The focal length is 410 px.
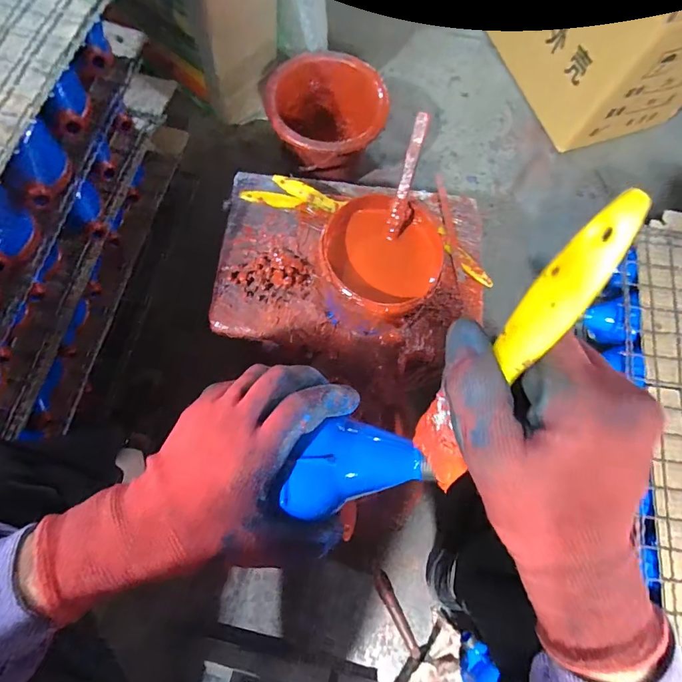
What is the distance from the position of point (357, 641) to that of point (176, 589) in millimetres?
289

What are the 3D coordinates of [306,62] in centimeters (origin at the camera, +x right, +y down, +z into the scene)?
(-6.4, -51.3, 75.9)

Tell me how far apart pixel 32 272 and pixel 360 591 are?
2.106 feet

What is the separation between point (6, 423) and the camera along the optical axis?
49.7 centimetres

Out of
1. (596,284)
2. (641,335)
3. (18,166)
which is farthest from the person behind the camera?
(641,335)

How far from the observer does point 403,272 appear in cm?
50.1

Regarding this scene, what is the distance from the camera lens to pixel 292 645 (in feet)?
2.044

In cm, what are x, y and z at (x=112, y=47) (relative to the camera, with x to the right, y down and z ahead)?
(-30.4, -39.2, 55.0)

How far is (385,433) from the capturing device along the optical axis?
25.5 cm

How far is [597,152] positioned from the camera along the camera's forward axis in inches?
36.70

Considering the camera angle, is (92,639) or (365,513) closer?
(92,639)

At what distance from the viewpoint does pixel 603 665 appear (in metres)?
0.173

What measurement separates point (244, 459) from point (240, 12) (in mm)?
825

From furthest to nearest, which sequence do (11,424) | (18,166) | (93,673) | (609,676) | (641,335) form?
(641,335), (11,424), (18,166), (93,673), (609,676)

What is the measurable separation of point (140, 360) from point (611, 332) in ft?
2.537

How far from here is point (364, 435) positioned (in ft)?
0.816

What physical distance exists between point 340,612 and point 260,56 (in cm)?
101.1

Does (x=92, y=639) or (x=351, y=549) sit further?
(x=351, y=549)

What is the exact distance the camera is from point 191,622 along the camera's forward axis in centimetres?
62.5

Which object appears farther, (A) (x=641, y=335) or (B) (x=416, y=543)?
(B) (x=416, y=543)

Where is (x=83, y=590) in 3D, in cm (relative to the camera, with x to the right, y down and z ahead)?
(-12.5, 12.1, 20.0)

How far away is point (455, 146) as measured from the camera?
925mm

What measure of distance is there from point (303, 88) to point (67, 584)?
2.761 feet
